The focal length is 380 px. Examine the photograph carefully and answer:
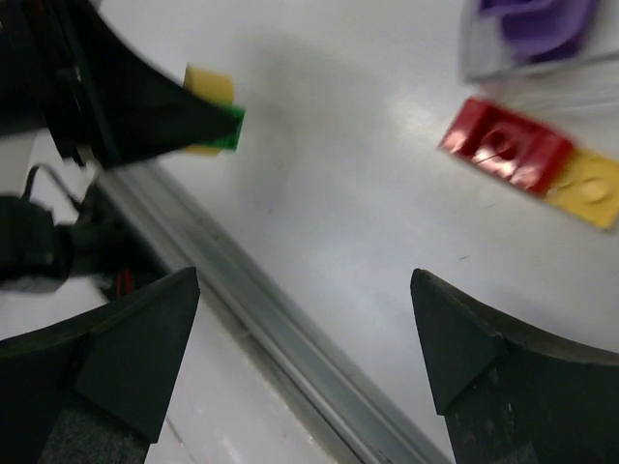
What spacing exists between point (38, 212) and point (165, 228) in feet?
0.38

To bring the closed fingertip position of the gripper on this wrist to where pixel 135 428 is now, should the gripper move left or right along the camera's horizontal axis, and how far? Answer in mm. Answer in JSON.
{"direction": "left", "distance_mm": 43}

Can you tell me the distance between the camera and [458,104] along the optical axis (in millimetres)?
240

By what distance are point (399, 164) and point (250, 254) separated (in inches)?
6.24

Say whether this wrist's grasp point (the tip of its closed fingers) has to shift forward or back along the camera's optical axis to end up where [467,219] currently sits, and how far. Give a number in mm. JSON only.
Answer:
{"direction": "forward", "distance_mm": 87}

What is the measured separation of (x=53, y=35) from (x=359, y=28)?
19.6cm

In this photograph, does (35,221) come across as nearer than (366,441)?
No

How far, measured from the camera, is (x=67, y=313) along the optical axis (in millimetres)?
543

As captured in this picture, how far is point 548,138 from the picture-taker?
0.620ft

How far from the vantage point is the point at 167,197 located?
41.8 cm

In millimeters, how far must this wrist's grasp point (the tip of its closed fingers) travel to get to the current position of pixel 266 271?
187

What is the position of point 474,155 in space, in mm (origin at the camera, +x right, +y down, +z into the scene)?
(87, -41, 209)

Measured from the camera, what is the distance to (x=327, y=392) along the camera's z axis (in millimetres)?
296

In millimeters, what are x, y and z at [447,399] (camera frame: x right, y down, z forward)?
(37, 49, 107)

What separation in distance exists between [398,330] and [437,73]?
17.4 cm

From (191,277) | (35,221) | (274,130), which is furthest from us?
(35,221)

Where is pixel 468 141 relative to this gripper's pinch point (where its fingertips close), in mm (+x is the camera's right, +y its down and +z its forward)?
(88, -67, 58)

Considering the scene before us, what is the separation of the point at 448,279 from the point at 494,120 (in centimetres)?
10.0

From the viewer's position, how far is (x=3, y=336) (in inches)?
27.28

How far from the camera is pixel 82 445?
0.08 meters

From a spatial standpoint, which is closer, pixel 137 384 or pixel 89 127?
pixel 137 384

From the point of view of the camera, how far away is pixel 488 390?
8.1cm

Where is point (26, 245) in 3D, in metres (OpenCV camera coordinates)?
(-0.263, 0.014, 0.338)

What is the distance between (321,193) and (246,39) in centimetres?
17.2

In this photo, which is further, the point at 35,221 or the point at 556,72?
the point at 35,221

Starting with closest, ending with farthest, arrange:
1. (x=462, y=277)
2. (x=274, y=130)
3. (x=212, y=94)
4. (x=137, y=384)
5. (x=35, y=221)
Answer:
(x=137, y=384), (x=462, y=277), (x=212, y=94), (x=274, y=130), (x=35, y=221)

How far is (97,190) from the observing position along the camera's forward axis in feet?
1.59
